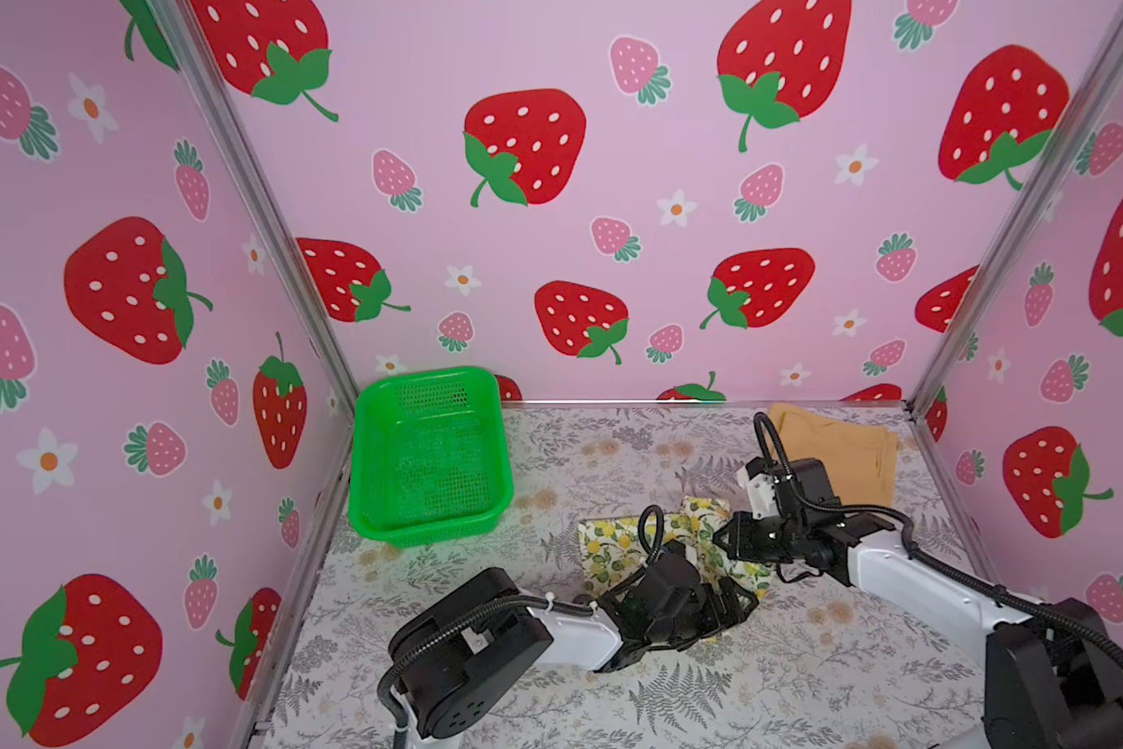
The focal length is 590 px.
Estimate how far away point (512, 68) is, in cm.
80.2
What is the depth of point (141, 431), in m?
0.699
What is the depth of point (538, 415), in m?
1.236
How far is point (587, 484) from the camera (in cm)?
111.4
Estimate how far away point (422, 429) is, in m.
1.198
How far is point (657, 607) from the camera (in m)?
0.736
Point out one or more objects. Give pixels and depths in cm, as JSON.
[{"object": "green plastic basket", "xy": [430, 463], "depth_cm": 113.8}]
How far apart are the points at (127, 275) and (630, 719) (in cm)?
85.6
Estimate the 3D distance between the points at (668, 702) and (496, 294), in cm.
75.7
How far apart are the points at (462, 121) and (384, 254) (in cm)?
26.5
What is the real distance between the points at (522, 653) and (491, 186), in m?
0.743
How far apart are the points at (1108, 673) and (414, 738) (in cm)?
57.9
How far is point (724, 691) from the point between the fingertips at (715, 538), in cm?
22.4
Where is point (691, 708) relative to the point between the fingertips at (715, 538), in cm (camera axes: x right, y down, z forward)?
-4.3, 23.9, -5.2
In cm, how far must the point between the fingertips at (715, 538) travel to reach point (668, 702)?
25.0
